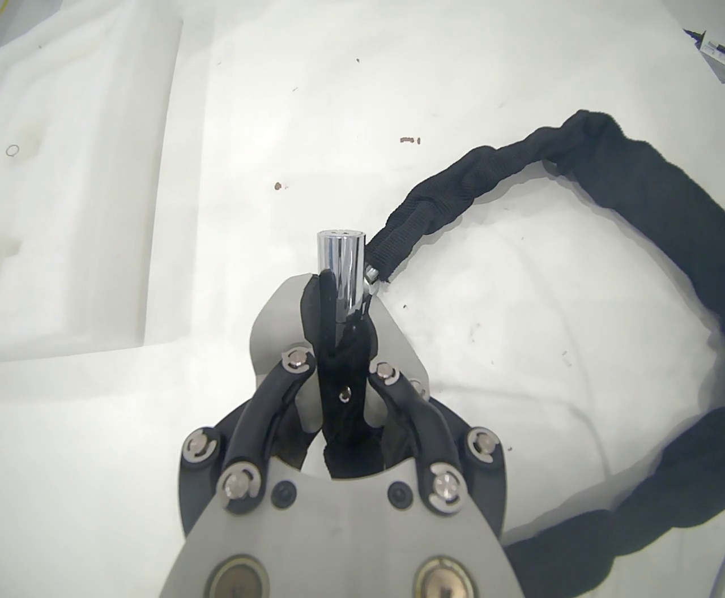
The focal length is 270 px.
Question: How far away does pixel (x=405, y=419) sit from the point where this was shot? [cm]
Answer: 7.5 cm, roughly.

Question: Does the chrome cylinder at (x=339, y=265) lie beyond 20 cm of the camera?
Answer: Nope.

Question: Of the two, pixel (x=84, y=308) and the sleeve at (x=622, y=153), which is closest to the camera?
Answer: That's the sleeve at (x=622, y=153).

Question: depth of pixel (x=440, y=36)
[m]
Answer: About 0.169 m from the camera.

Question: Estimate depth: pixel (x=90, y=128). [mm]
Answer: Somewhere near 146 mm.

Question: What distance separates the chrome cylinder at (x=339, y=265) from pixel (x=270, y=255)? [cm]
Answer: roughly 6.1 cm

